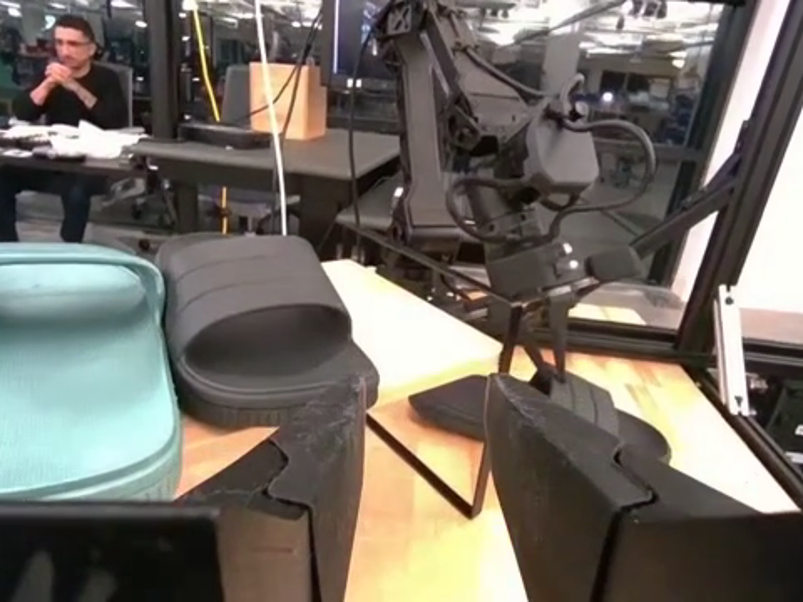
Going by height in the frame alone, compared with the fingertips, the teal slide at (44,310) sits higher.
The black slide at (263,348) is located 7 inches from the end effector's fingertips.
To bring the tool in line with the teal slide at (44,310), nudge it left.
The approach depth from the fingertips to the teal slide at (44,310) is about 7 inches.
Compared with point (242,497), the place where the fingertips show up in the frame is higher.
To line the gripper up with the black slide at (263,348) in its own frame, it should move 3 inches to the left and 2 inches down.
